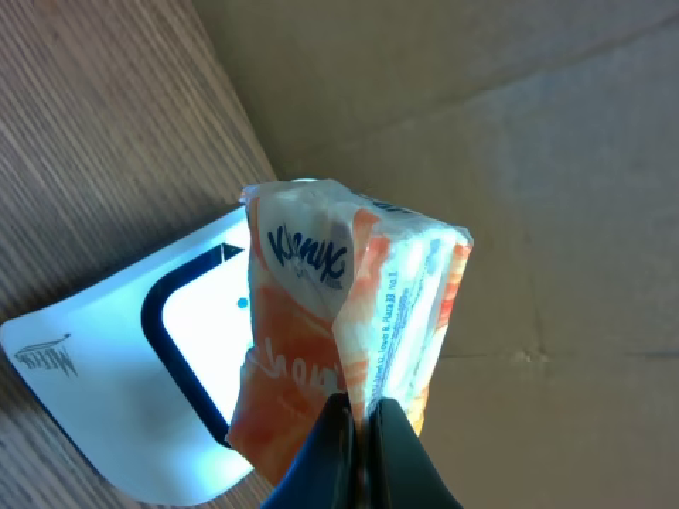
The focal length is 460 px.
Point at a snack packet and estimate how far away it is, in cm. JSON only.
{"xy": [355, 267], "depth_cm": 8.9}
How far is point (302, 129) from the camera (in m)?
0.268
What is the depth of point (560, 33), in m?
0.181
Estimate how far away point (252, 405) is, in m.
0.117
